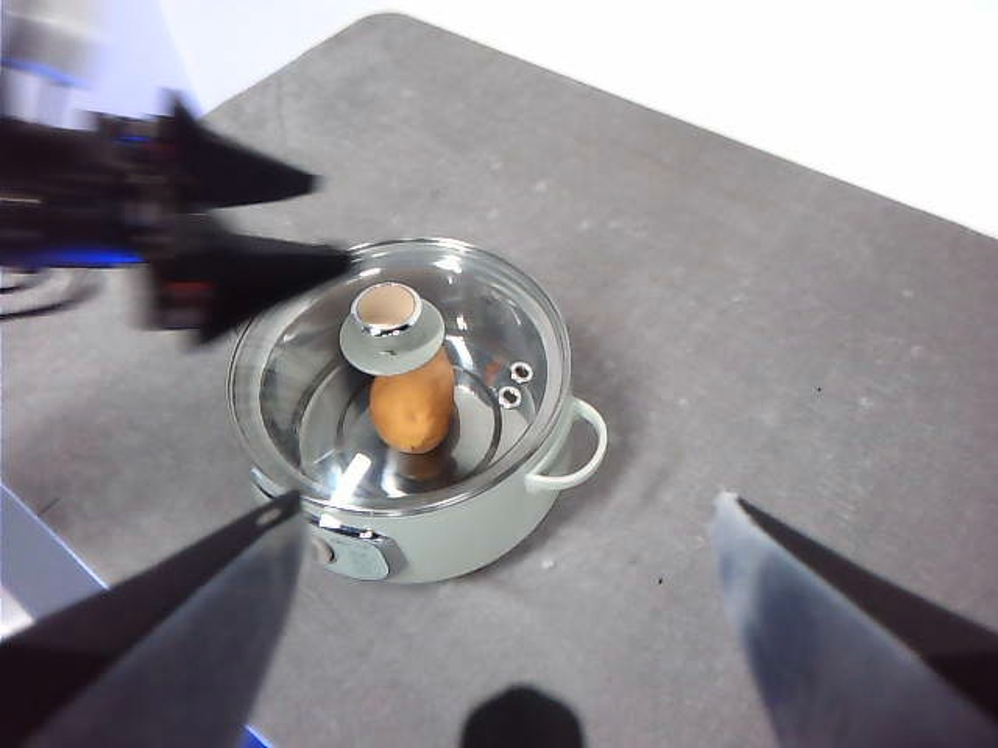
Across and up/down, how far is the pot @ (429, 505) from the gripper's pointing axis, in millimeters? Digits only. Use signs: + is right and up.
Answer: [-50, -161]
